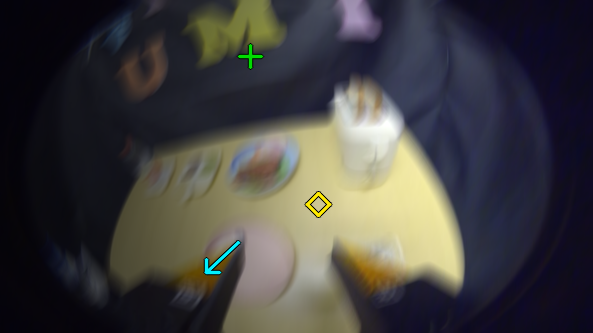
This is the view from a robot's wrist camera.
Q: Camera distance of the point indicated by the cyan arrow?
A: Maybe 8.2 cm.
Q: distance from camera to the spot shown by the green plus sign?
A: The camera is 51.6 cm from the spot shown by the green plus sign.
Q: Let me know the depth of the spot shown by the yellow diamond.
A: Approximately 39.7 cm.
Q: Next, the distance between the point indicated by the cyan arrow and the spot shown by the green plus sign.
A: About 71.1 cm.
